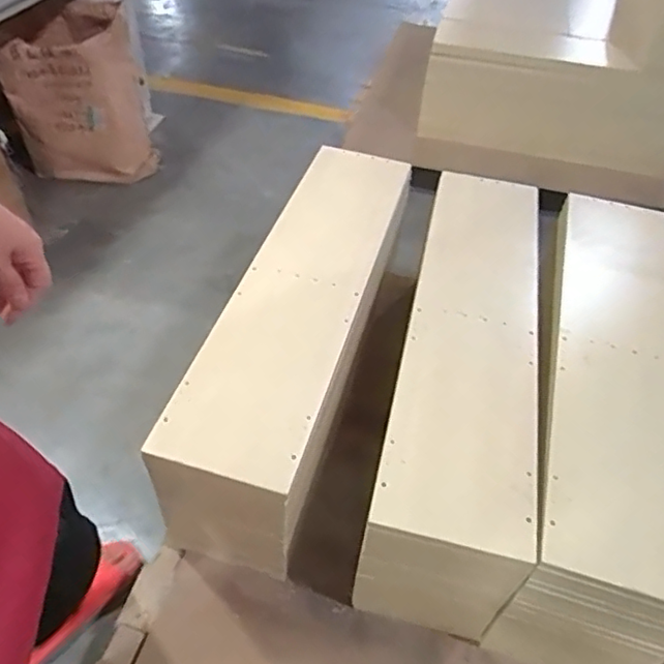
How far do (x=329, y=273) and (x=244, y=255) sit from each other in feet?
2.739

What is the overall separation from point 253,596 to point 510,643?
38.8 centimetres

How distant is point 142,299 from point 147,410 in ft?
1.289

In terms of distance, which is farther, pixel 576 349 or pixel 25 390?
pixel 25 390

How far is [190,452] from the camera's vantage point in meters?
0.743

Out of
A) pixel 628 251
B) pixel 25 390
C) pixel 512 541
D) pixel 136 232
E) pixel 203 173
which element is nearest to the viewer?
pixel 512 541

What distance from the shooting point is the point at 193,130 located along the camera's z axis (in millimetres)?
2200

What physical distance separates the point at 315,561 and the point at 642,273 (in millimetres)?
739

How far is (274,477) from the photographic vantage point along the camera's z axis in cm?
73.1

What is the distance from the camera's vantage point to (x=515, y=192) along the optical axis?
120.7 cm

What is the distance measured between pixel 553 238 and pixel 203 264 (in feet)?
3.372

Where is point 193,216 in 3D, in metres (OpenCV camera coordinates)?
(-0.443, -0.370, 1.893)

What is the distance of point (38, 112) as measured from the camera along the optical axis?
182.0 cm

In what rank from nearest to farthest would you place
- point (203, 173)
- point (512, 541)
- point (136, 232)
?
1. point (512, 541)
2. point (136, 232)
3. point (203, 173)

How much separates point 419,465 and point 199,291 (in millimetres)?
1099

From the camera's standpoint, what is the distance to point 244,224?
6.053 feet

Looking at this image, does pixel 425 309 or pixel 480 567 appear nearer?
pixel 480 567

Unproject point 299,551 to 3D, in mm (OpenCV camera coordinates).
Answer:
(-54, 361, 970)

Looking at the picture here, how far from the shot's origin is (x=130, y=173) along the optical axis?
1955mm

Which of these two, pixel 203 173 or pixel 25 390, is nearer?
pixel 25 390

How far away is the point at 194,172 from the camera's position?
202.4 cm

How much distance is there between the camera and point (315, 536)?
0.981m

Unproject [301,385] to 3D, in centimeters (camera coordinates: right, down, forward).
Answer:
(-4.4, 7.7, 85.0)
